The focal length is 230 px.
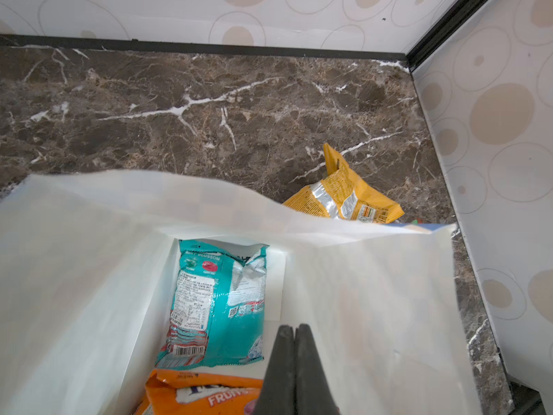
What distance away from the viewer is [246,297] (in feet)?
0.953

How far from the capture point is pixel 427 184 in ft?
1.507

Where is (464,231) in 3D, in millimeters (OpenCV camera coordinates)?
(448, 55, 520)

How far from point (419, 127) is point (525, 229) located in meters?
0.274

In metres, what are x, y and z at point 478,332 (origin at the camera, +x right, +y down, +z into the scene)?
(0.392, 0.226, 0.420)

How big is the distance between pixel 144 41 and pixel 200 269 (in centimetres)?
36.3

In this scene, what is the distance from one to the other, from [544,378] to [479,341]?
0.156m

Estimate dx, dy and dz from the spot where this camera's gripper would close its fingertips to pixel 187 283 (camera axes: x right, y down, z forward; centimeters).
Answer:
(-10.9, 3.3, 18.6)

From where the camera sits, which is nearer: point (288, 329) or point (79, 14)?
point (288, 329)

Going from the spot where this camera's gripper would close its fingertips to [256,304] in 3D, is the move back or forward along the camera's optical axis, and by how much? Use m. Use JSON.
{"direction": "forward", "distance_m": 0.203}

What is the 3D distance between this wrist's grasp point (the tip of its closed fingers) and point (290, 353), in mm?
19

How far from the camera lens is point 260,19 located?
0.404m

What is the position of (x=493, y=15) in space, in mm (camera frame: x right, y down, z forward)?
(408, -337, 407)

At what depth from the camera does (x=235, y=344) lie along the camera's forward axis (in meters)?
0.289

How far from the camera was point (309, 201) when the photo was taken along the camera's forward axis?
321 mm

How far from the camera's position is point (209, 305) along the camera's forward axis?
27.6cm

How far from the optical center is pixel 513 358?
46.2cm

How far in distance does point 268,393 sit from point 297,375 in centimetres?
1.1

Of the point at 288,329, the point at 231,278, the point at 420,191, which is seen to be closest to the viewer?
the point at 288,329

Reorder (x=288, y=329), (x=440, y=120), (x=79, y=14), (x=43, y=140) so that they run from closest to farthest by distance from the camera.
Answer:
(x=288, y=329) < (x=43, y=140) < (x=79, y=14) < (x=440, y=120)

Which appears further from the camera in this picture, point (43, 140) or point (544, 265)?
point (544, 265)

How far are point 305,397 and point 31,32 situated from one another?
0.535m

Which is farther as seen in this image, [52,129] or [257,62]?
[257,62]

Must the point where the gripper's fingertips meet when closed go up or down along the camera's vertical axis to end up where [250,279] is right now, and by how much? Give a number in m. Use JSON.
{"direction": "down", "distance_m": 0.035}

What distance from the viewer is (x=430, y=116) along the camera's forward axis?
554 mm

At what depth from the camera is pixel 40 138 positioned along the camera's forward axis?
1.033 ft

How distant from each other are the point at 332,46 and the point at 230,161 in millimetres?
333
